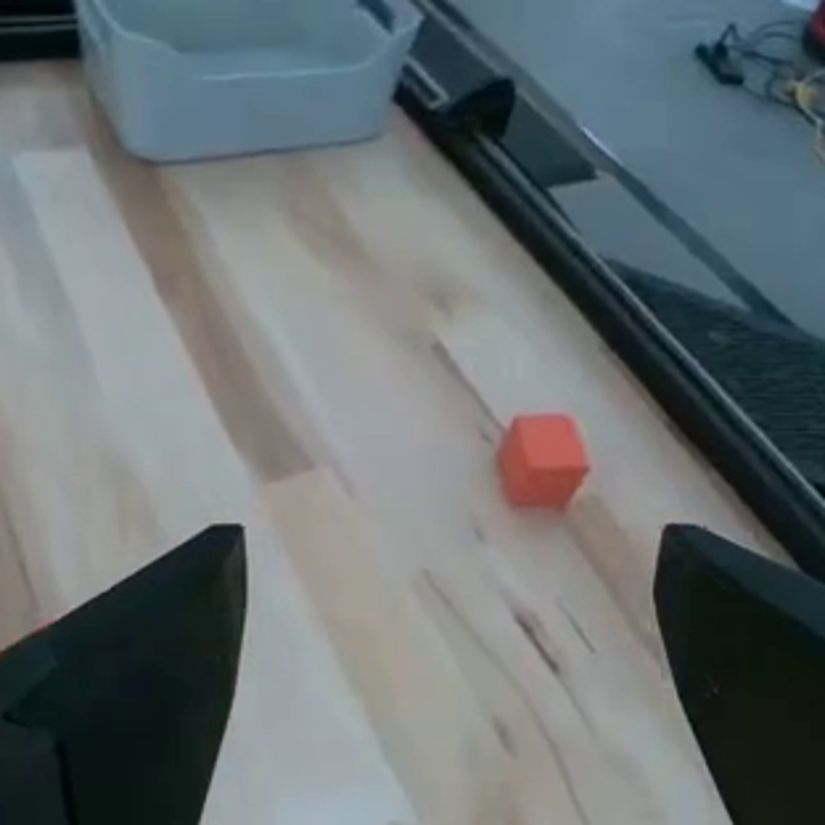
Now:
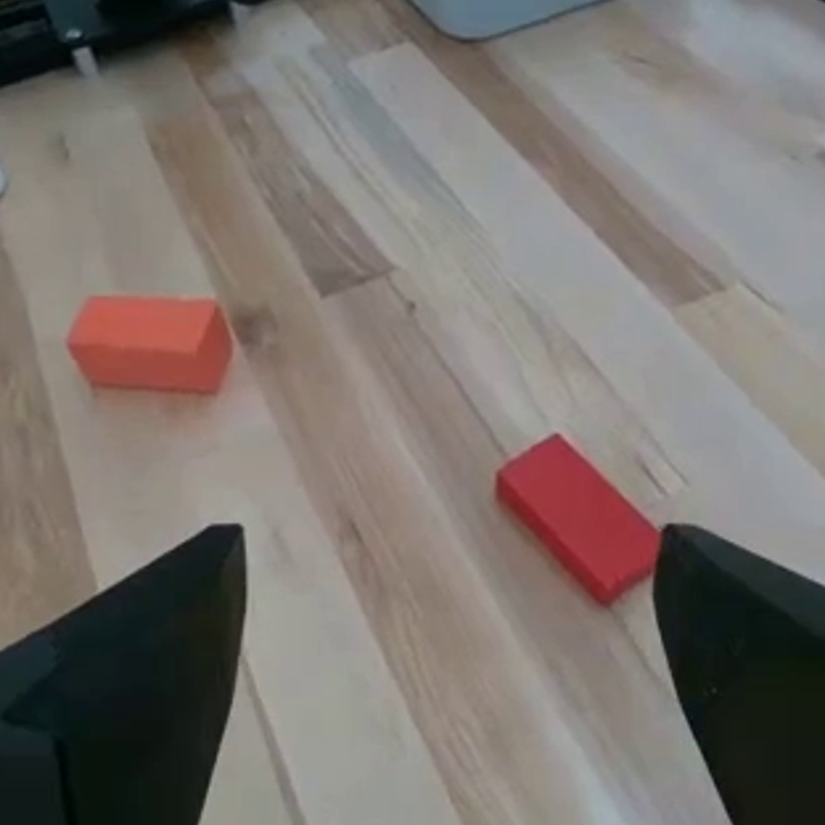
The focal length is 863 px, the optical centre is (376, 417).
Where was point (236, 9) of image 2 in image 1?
out of view
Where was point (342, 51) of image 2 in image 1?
[10, 142]
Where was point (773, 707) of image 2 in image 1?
on the gripper
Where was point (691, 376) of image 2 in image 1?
[255, 560]
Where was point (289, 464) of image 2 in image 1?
out of view
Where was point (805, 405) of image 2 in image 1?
[353, 604]
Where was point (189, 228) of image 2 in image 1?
out of view
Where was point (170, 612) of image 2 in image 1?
on the gripper
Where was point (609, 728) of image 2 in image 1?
out of view
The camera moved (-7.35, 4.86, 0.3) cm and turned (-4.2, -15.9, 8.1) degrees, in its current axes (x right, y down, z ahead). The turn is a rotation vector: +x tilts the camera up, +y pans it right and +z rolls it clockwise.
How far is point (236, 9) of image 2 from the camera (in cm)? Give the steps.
Same point in image 1: out of view, so can't triangulate
Estimated depth ≈ 57.3 cm
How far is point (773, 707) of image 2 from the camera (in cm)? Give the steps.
Same point in image 1: it moves with the camera, so can't triangulate
Estimated depth ≈ 8.0 cm
